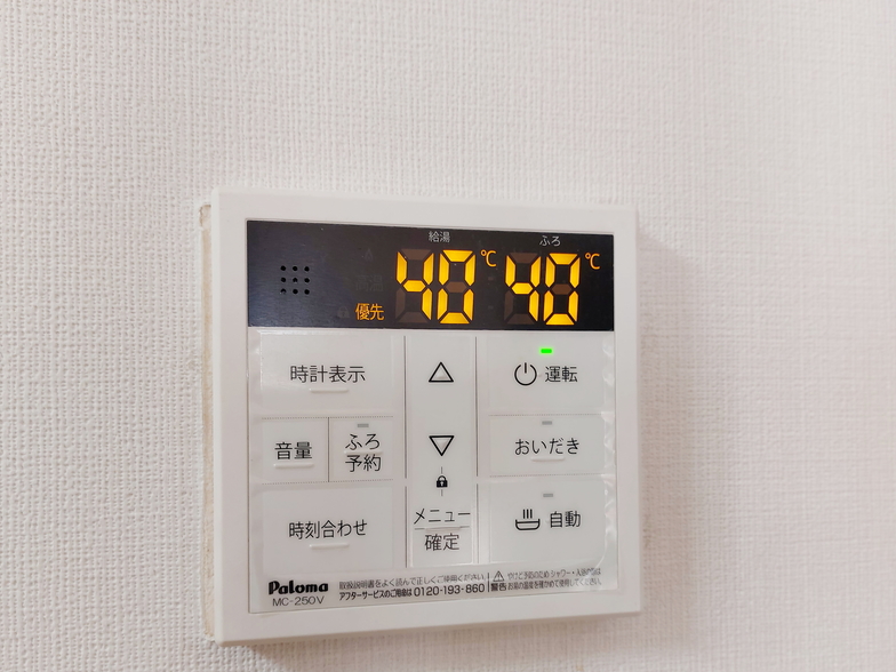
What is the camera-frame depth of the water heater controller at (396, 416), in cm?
22.0
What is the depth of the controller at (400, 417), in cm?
22.0
